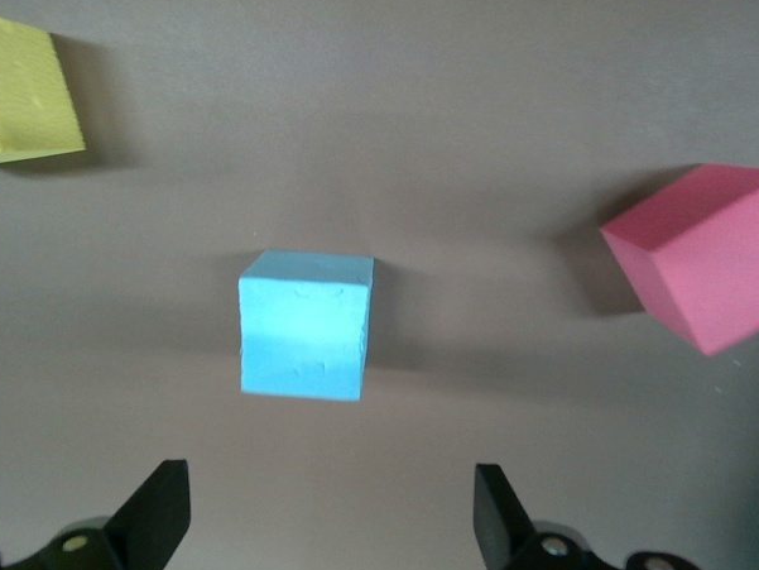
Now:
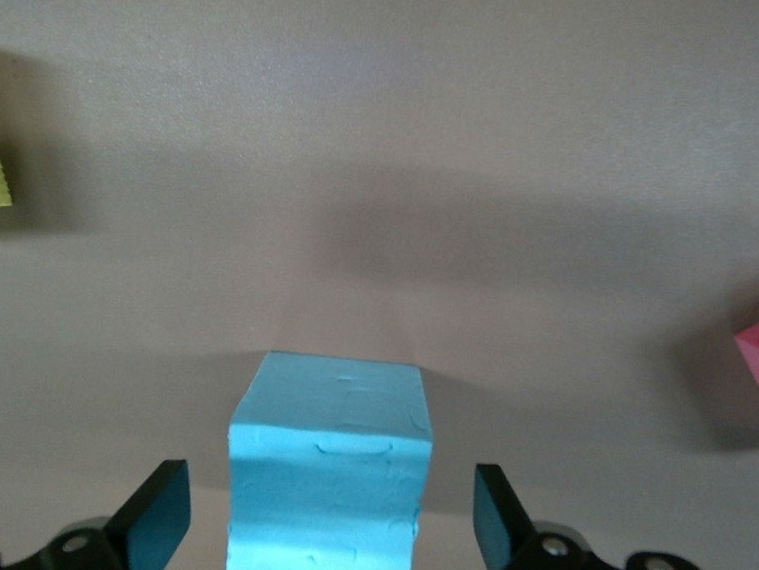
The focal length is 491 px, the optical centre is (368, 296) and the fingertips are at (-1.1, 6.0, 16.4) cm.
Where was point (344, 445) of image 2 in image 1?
[312, 290]
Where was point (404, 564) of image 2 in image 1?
[356, 374]
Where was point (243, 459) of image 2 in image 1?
[248, 302]
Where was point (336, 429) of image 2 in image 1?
[307, 279]
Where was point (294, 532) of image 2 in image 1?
[284, 353]
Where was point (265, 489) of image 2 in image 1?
[263, 323]
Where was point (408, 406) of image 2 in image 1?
[358, 272]
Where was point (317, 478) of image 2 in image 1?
[296, 314]
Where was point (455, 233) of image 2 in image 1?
[394, 158]
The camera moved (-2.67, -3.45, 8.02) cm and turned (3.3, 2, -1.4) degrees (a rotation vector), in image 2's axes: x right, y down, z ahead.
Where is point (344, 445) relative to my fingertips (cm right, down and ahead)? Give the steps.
Match in image 1: (312, 290)
Lens distortion: small
Without the rotation = (312, 290) rotated by (-3.3, -2, 1.4) degrees = (294, 317)
Shift in y = 317 - 445 = -128 px
Pixels from centre = 317 - 296 = 21 px
Depth = (focal length * move down - pixels from centre * move ahead) / shift = (491 * (-3.45) - 21 * 8.02) / (-128) = (-1693.95 - 168.42) / (-128) = -1862.37 / (-128) = 14.5 cm
Right of the camera = (x - centre x) * depth / focal length = (344 - 368) * 14.5 / 491 = -0.7 cm
Down from the camera = (y - centre y) * depth / focal length = (445 - 296) * 14.5 / 491 = 4.4 cm
Offset = (right, down, depth) - fingertips = (-0.7, 4.4, 14.5) - (-1.1, 6.0, 16.4) = (0.4, -1.6, -1.9) cm
Between the fingers? maybe
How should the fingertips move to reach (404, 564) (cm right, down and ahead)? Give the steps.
Match in image 1: (356, 374)
Lens distortion: small
Without the rotation = (356, 374) rotated by (-3.3, -2, 1.4) degrees = (336, 403)
Shift in y = 403 - 564 = -161 px
Pixels from centre = 403 - 296 = 107 px
Depth = (focal length * move down - pixels from centre * move ahead) / shift = (491 * (-3.45) - 107 * 8.02) / (-161) = (-1693.95 - 858.14) / (-161) = -2552.09 / (-161) = 15.9 cm
Right of the camera = (x - centre x) * depth / focal length = (404 - 368) * 15.9 / 491 = 1.2 cm
Down from the camera = (y - centre y) * depth / focal length = (564 - 296) * 15.9 / 491 = 8.7 cm
Offset = (right, down, depth) - fingertips = (1.2, 8.7, 15.9) - (-1.1, 6.0, 16.4) = (2.3, 2.7, -0.5) cm
Between the fingers? no
